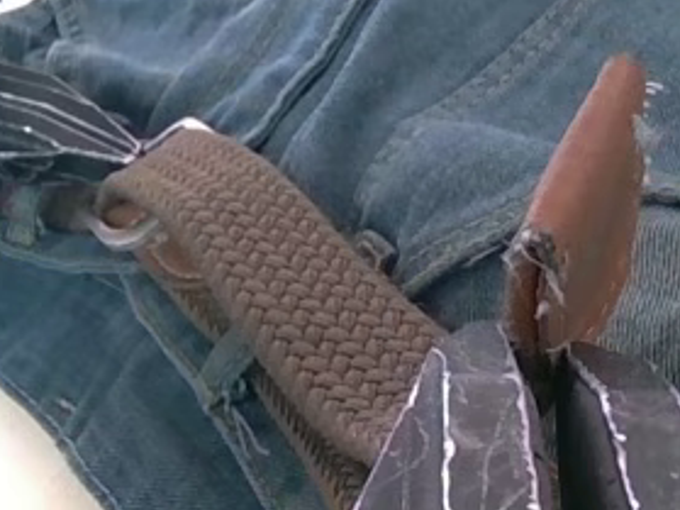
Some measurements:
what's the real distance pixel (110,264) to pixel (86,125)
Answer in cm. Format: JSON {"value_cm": 3.9}
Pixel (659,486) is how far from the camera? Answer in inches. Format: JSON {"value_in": 2.6}
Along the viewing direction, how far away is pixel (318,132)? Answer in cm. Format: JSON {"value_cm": 25.4}
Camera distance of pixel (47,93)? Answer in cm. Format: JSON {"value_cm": 28.2}
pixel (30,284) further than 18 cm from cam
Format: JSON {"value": true}
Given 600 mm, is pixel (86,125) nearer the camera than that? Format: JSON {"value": true}
